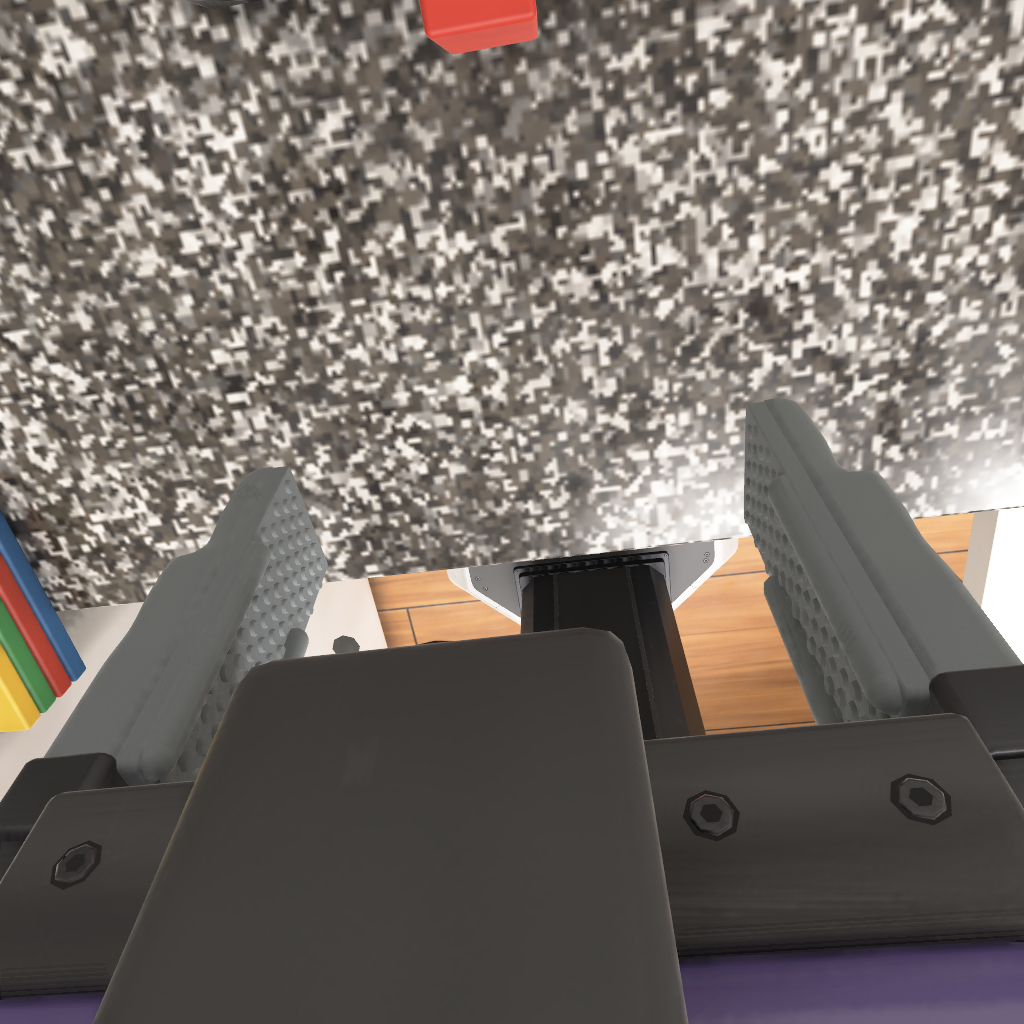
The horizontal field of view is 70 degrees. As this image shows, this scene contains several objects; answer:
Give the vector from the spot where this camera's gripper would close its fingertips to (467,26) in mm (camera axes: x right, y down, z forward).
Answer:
(-13, -122, 33)

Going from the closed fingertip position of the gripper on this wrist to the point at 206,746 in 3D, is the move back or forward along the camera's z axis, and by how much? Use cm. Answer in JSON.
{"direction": "back", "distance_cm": 4.9}

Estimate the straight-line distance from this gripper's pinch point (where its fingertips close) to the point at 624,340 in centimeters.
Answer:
18.4

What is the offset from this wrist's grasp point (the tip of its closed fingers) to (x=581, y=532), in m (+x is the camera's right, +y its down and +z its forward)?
(0.033, 0.015, 0.209)

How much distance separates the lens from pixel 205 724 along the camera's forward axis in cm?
11.1

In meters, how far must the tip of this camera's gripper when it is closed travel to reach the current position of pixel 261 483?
0.054

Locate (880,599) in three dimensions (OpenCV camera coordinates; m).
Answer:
(0.049, 0.012, 0.096)

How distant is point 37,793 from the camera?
90 mm

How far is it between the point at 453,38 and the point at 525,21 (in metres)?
0.021

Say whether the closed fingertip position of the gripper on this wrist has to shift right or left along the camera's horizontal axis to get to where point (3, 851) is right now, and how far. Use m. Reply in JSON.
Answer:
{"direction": "left", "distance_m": 0.062}

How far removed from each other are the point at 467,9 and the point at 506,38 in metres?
0.036

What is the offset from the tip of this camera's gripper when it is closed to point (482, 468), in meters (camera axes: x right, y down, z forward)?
(-0.016, -0.016, 0.195)

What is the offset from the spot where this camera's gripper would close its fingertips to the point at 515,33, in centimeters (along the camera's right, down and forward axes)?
(-0.1, -13.5, 5.4)

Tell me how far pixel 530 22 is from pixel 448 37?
0.073 feet

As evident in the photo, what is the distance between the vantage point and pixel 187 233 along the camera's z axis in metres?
0.306

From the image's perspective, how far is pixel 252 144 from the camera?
0.950 ft

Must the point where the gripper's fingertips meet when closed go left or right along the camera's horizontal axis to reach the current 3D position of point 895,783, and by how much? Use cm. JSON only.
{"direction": "right", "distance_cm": 3.2}

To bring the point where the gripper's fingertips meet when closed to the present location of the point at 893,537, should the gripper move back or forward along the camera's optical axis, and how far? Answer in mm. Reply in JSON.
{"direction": "back", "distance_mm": 53}

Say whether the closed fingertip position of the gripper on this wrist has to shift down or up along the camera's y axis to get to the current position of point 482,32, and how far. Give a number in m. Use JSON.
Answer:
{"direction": "up", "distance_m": 0.125}

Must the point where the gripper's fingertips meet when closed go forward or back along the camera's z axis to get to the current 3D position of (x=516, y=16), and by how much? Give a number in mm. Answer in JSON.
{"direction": "forward", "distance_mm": 32}
